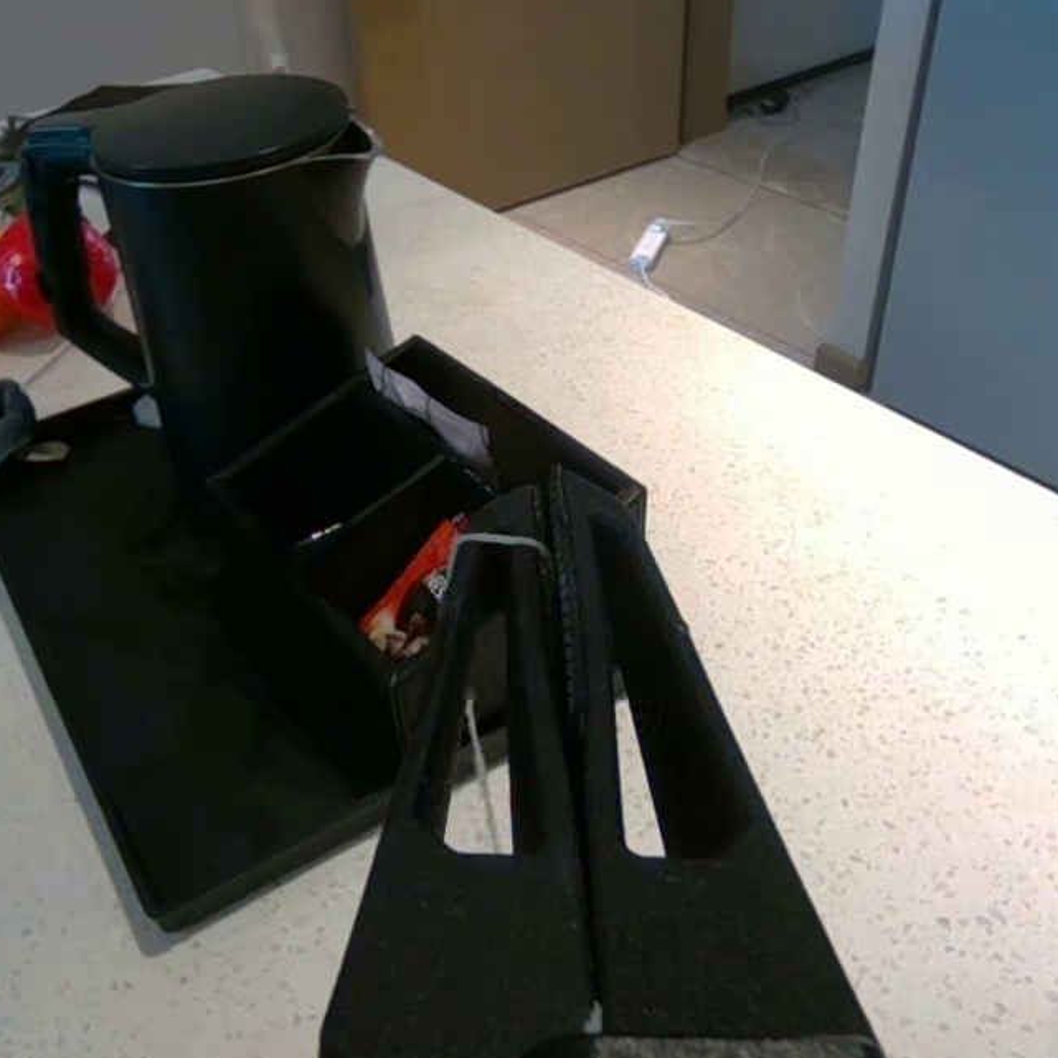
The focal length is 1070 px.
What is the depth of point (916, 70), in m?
1.472
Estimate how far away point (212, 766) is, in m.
0.435
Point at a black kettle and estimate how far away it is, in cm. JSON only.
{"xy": [226, 160], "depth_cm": 44.0}
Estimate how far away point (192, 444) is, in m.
0.543
